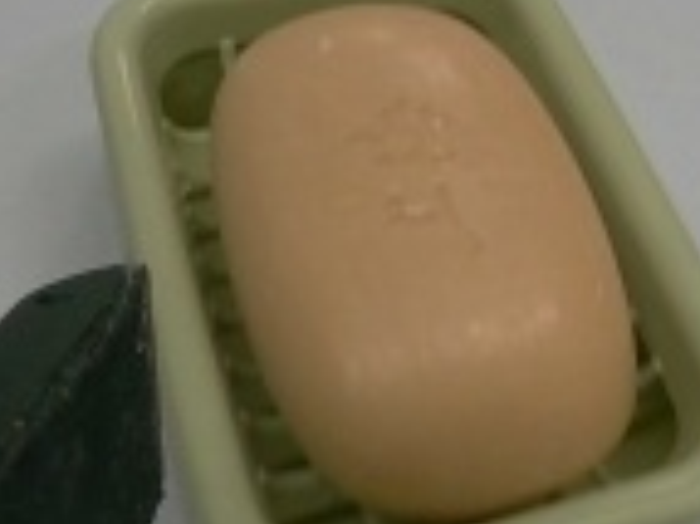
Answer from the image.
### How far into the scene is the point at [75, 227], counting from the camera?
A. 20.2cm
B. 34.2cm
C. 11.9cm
A

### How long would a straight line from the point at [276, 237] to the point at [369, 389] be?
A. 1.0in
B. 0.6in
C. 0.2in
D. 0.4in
A

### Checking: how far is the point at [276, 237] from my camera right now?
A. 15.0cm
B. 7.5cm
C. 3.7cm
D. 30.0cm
A

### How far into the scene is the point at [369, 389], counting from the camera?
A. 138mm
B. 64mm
A

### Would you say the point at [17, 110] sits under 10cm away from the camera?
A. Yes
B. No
B

